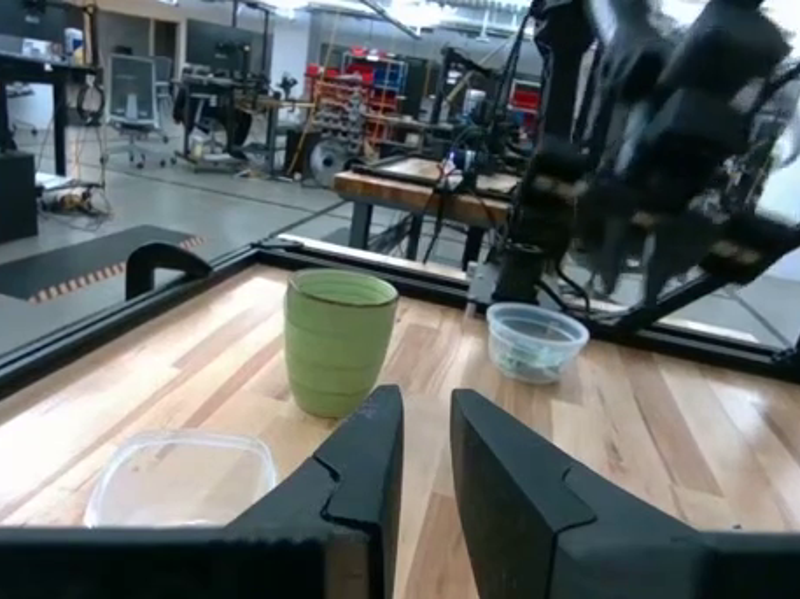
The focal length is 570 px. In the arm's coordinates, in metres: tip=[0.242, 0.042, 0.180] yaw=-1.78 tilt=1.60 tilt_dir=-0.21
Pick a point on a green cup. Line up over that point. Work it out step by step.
Green cup: at (340, 338)
Where the gripper would land: below the picture
Offset right in the picture: about -0.028 m
Offset up in the picture: about 0.327 m
Picture right, in the arm's axes = (cos(yaw), sin(yaw)) = (cos(-1.78), sin(-1.78)) = (-0.208, -0.978)
Picture up, in the arm's axes = (-sin(yaw), cos(yaw)) = (0.978, -0.208)
Move = offset right * picture right + offset up * picture up = -0.028 * (-0.208, -0.978) + 0.327 * (0.978, -0.208) = (0.326, -0.041) m
Goal = tip + move = (0.242, 0.042) + (0.326, -0.041) = (0.568, 0.001) m
Distance to move = sqrt(0.326^2 + (-0.041)^2) = 0.329 m
Already lined up (within 0.02 m)? 0.329 >= 0.02, so no
